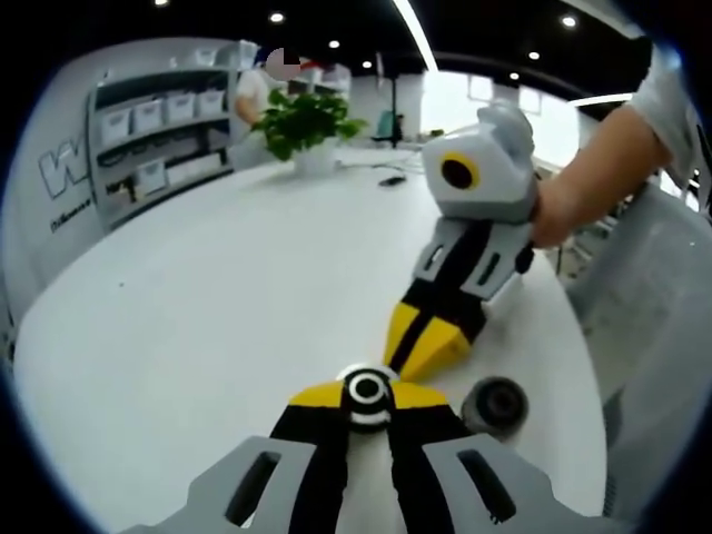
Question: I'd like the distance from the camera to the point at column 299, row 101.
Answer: 55.3cm

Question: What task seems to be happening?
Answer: Two hand-held grippers seem to be handling a small round black-and-white object together.

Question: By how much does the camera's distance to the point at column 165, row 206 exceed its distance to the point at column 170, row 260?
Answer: 34.2cm

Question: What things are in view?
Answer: Two grippers, round dark parts, leafy plant, shelves with bins, people

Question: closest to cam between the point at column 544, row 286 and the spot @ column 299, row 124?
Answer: the point at column 544, row 286

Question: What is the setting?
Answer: It is a bright indoor workspace with a large white table and storage shelves behind it.

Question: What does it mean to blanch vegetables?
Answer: Boil briefly, then cool in ice water

